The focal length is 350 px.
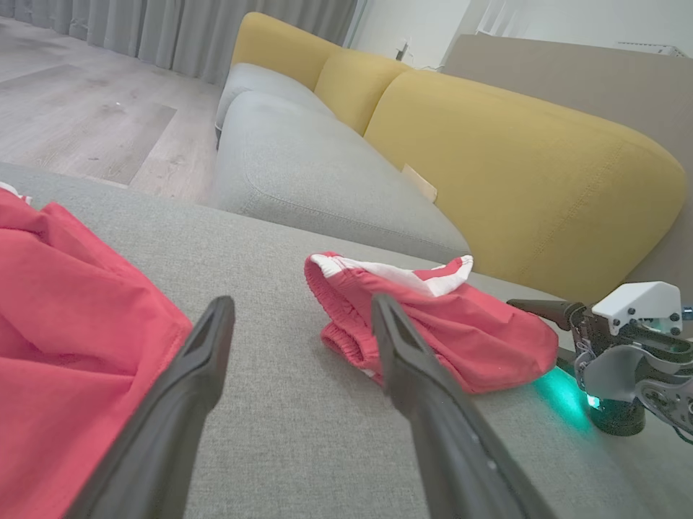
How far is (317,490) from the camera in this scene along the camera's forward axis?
180mm

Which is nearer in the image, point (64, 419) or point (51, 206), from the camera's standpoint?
point (64, 419)

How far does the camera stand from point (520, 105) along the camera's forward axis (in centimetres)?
94.5

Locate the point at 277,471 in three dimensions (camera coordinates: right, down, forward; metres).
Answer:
(-0.036, 0.113, 0.178)

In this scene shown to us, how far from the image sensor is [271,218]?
62.4cm

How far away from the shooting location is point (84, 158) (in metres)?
1.118

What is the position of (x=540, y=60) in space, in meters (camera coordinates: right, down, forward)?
(0.656, -0.678, 1.294)

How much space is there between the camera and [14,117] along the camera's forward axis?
1156 millimetres

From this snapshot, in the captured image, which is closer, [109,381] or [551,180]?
[109,381]

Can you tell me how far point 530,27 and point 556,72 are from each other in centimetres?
74.2

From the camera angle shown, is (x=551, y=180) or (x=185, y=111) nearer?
(x=551, y=180)

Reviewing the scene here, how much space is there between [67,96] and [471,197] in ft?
6.089

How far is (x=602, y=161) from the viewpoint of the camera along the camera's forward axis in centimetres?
72.2

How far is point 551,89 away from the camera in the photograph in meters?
1.227

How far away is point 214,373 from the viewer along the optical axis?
78 mm

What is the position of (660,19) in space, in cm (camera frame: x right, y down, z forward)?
(102.3, -78.7, 124.1)

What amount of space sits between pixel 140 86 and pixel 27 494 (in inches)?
107.29

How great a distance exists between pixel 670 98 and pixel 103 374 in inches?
48.74

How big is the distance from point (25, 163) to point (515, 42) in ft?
5.727

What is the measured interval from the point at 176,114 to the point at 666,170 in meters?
2.133

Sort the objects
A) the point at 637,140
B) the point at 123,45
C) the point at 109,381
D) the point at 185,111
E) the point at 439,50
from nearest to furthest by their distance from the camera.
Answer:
the point at 109,381
the point at 637,140
the point at 439,50
the point at 185,111
the point at 123,45

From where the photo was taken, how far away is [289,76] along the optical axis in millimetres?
2633

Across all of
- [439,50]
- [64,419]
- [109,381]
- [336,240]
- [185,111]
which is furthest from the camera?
[185,111]
